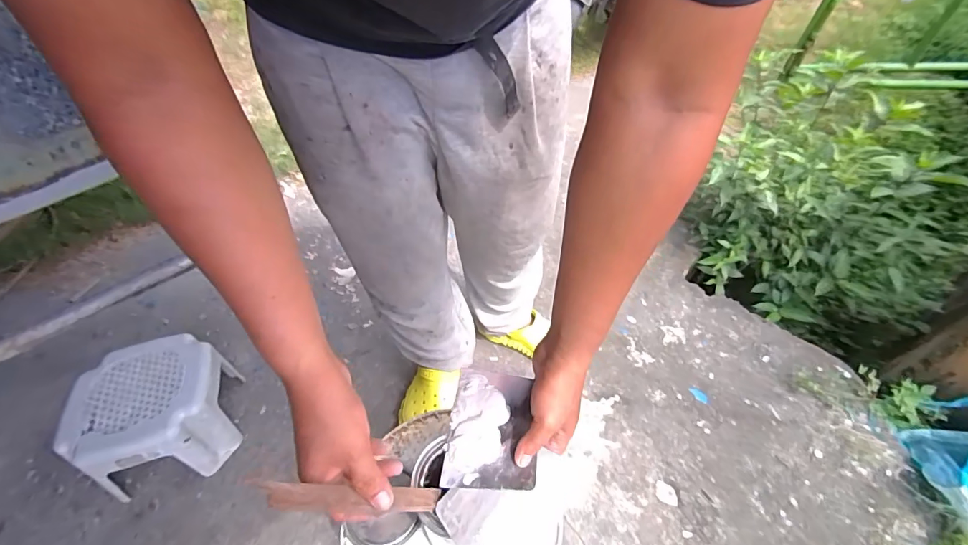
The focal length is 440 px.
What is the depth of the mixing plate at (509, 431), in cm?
48.5
